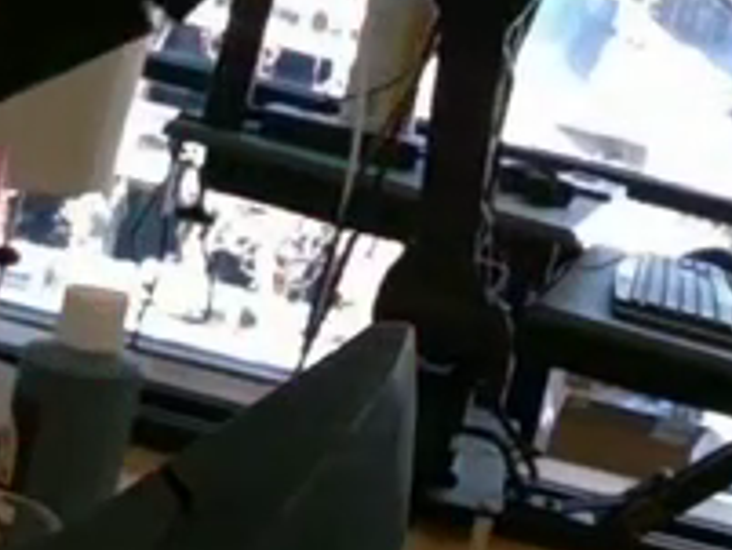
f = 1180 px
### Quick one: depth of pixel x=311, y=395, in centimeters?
9.1

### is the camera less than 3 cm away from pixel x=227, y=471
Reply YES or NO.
NO.

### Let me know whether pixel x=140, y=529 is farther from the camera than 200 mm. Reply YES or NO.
NO.

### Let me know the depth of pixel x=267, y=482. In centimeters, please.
7.5

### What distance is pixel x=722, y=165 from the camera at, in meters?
3.390

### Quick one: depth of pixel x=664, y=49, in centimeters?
336.3

